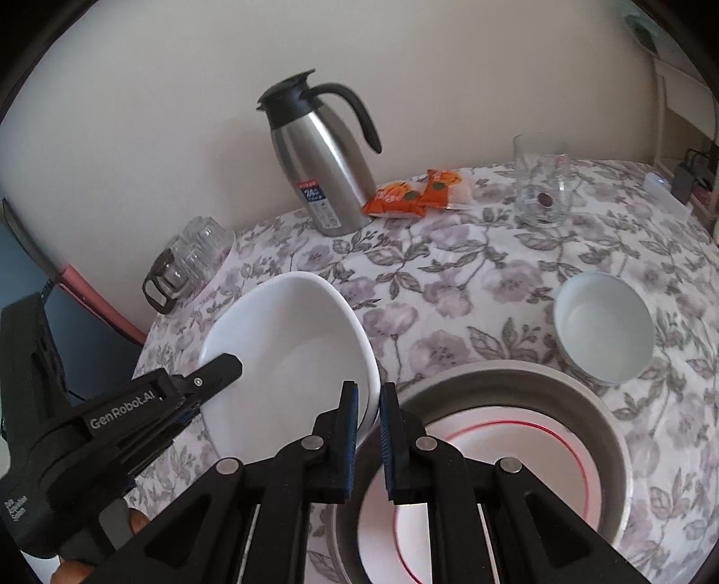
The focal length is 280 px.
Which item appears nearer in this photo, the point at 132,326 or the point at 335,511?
the point at 335,511

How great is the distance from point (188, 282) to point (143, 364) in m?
0.239

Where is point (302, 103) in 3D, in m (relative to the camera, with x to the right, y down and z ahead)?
(-0.086, -0.294, 0.291)

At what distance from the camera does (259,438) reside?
0.149 meters

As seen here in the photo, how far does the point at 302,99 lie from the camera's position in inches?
11.29

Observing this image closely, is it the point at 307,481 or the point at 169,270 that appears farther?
the point at 169,270

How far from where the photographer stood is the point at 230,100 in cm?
37.2

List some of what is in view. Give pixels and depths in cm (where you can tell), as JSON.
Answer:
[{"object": "red ring", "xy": [516, 444]}, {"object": "steel jug", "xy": [324, 165], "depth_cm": 35.8}, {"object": "glass", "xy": [542, 179]}, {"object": "grey-rimmed plate", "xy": [584, 391], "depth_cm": 15.3}, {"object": "small white bowl", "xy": [604, 327]}]

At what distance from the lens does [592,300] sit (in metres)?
0.208

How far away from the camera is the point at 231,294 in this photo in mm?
488

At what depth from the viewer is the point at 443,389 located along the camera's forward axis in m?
0.199

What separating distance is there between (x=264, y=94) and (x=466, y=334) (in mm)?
417

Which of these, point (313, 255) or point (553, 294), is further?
point (313, 255)

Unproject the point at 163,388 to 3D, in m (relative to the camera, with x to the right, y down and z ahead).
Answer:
(-0.088, 0.031, 0.095)

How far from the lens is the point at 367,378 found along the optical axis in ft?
0.384

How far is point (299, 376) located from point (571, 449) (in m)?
0.199

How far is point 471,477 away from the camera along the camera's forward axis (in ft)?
0.211

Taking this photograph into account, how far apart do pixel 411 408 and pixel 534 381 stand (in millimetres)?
98
